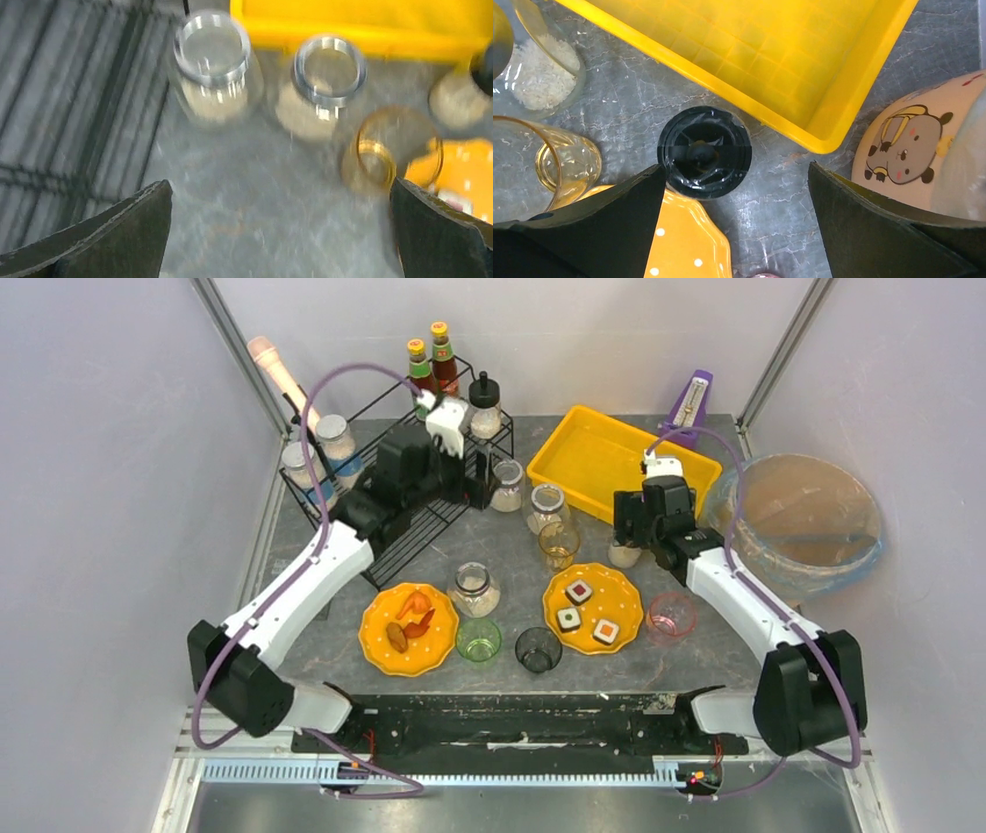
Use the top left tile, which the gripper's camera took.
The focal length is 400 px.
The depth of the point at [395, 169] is forty-three centimetres.
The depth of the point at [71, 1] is forty-seven centimetres.
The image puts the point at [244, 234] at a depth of forty centimetres.
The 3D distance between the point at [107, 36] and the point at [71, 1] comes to six centimetres.
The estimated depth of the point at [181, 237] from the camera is forty centimetres.
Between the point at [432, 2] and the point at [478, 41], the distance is eleven centimetres.
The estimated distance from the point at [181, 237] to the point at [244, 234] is six centimetres.
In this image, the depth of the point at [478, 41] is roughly forty-one centimetres.
